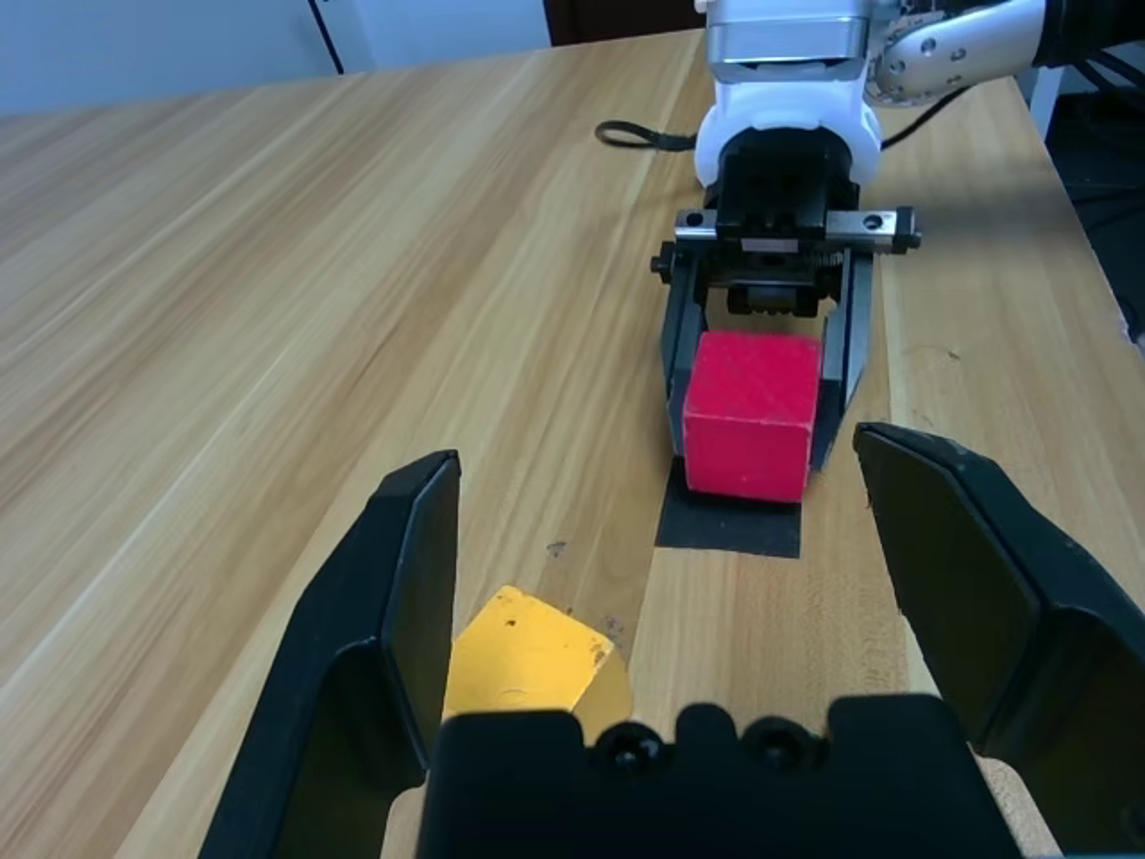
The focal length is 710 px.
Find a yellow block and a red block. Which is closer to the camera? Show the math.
Yellow block: pixel (523, 657), depth ≈ 18.6 cm
Red block: pixel (754, 392), depth ≈ 22.8 cm
Comparison: 18.6 < 22.8
Closer to the camera: yellow block
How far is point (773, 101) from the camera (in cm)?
24.8
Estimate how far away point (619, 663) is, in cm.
19.0
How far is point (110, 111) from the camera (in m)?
0.83
